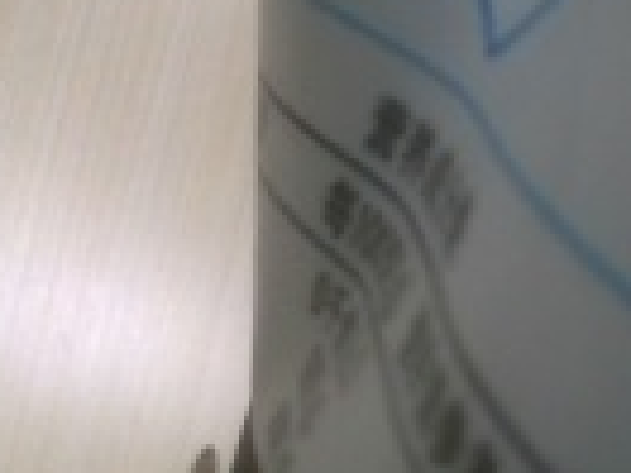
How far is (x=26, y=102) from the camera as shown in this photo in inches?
10.30

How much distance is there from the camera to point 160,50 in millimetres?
332

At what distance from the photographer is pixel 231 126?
0.413 m

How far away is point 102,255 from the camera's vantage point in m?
0.323

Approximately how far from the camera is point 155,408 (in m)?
0.403

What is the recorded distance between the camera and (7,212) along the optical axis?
0.866 ft
